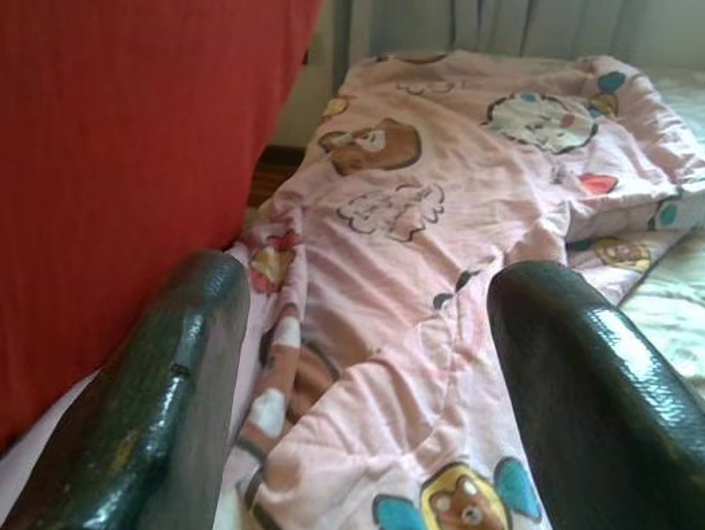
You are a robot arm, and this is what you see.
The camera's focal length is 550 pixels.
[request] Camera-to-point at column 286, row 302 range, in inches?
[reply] Estimated at 22.0 inches.
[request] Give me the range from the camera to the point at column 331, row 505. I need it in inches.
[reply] Approximately 13.1 inches.
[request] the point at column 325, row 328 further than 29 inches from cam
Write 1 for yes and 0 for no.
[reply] 0
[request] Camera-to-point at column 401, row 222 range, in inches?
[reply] Approximately 27.7 inches.
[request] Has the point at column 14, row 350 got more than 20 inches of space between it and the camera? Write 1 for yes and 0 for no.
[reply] 0
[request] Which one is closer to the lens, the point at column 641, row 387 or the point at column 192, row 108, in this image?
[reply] That's the point at column 641, row 387.
